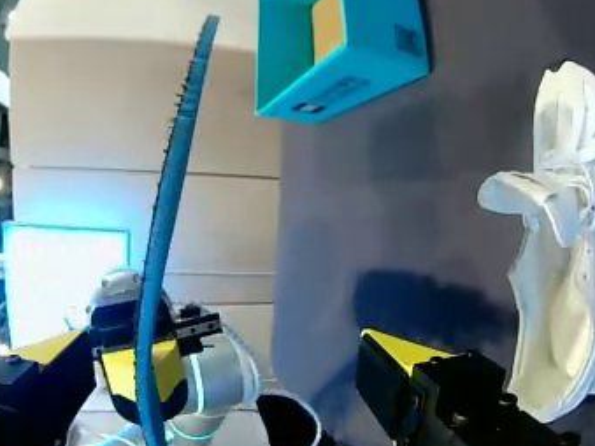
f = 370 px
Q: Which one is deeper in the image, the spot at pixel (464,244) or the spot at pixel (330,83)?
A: the spot at pixel (330,83)
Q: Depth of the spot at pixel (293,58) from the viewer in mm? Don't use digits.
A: seven hundred seventy millimetres
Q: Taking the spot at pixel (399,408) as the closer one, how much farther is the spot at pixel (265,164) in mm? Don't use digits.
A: one thousand nine hundred fifty-nine millimetres
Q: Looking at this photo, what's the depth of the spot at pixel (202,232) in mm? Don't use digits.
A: one thousand nine hundred forty-eight millimetres
